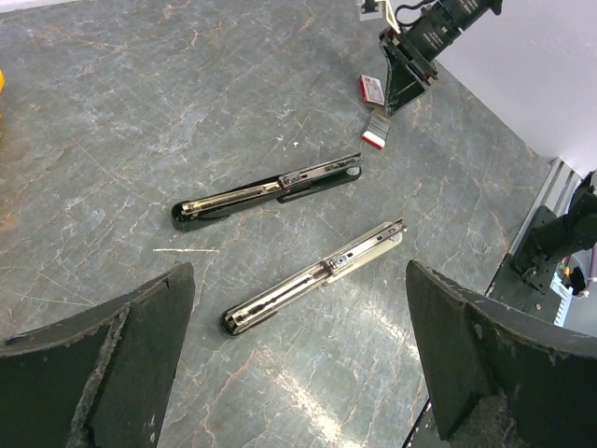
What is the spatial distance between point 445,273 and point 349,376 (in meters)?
0.221

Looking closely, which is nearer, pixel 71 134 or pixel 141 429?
pixel 141 429

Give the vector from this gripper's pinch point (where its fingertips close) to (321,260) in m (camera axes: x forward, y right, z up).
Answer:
(0.285, 0.023, -0.023)

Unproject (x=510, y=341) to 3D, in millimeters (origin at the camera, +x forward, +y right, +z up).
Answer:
(75, 43, -24)

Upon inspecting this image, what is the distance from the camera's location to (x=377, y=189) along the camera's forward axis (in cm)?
55.5

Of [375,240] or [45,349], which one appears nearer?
[45,349]

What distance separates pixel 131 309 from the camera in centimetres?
9.6

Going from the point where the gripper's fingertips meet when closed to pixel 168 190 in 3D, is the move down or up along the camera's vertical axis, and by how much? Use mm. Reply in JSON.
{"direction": "up", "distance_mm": 59}

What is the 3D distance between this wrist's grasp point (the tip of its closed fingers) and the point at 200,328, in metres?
0.255

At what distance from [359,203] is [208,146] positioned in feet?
0.732

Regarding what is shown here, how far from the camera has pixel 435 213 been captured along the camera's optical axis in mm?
579

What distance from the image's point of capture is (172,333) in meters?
0.123

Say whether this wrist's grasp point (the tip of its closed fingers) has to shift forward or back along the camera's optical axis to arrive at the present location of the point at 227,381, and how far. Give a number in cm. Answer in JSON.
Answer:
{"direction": "forward", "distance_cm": 20.4}

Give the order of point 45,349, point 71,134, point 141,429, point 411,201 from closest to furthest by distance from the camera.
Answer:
point 45,349
point 141,429
point 71,134
point 411,201

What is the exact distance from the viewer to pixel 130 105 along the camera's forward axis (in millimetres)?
462

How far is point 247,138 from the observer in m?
0.507

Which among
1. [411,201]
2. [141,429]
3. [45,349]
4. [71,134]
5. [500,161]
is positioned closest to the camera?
[45,349]

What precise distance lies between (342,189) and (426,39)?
243 mm

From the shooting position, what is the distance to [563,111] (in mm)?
768

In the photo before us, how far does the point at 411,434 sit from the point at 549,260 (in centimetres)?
39.8

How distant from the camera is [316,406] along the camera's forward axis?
0.374 meters

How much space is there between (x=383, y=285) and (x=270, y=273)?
6.03 inches

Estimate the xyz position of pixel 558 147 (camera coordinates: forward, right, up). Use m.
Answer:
(0.815, 0.572, 0.173)

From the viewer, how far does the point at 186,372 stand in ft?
1.128

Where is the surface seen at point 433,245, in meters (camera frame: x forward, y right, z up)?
(0.543, 0.192, -0.031)

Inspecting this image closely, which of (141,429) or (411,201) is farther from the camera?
(411,201)

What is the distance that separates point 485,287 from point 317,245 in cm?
27.4
